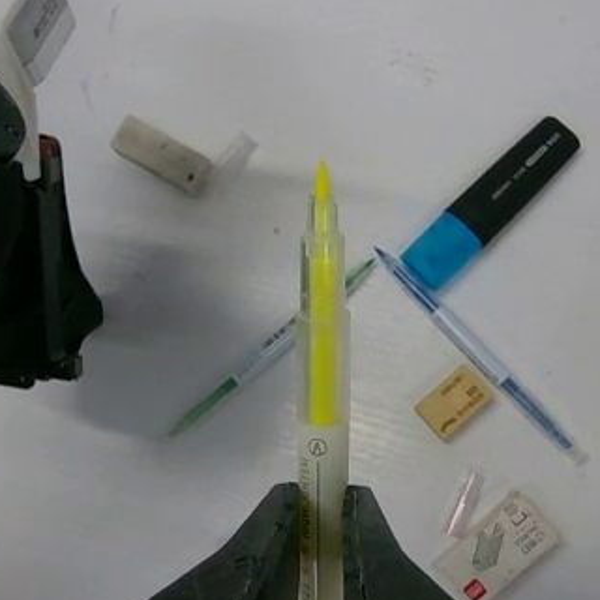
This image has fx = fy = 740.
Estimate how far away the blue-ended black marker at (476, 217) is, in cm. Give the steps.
Actual span ~ 10.5 cm
Endpoints: (417, 277), (566, 128)
Span in the image = sqrt((566 - 417)**2 + (277 - 128)**2) = 211 px
Distance = focal length * actual span / span in the image = 740 * 10.5 / 211 = 36.8 cm
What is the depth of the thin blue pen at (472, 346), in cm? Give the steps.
Actual span ~ 14.6 cm
Endpoints: (378, 248), (582, 461)
Span in the image = sqrt((582 - 378)**2 + (461 - 248)**2) = 295 px
Distance = focal length * actual span / span in the image = 740 * 14.6 / 295 = 36.6 cm
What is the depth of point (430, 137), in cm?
38.2
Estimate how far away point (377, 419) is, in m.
0.37
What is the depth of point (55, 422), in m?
0.39
